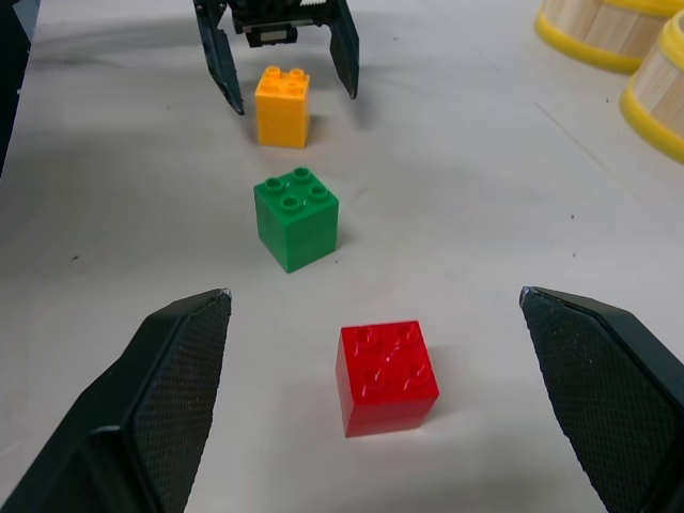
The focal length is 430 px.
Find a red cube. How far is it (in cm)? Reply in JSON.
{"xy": [387, 375], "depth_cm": 13.7}
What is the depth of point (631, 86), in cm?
34.2
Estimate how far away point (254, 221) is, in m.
0.229
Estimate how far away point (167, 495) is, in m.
0.064
